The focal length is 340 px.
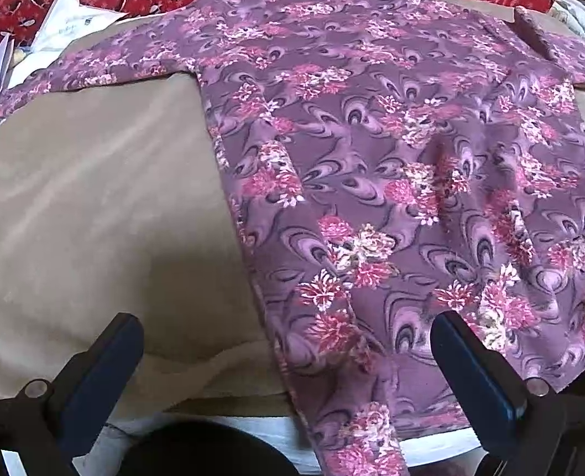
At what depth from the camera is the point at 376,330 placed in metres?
0.179

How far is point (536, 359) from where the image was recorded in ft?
0.534

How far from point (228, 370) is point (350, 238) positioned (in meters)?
0.105

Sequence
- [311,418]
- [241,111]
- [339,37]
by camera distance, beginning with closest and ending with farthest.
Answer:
[311,418] → [241,111] → [339,37]

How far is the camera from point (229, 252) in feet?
0.676

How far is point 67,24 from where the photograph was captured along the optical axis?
467mm

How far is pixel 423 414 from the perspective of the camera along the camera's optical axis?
0.168 meters

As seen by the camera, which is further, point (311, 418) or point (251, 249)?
point (251, 249)

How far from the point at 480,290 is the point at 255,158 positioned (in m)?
0.164

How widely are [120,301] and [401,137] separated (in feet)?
0.759

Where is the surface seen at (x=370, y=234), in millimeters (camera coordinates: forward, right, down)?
(206, 48, -2)

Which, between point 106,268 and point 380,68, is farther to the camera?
point 380,68

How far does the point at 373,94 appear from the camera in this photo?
0.859 ft

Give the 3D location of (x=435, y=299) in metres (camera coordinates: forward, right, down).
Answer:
(0.184, 0.083, 0.036)

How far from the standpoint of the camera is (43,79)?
32.3 centimetres

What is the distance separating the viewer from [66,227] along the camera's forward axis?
21.9 cm

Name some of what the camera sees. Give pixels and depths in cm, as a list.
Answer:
- beige blanket [82, 207]: 22.6 cm

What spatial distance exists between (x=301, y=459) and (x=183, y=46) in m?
0.422
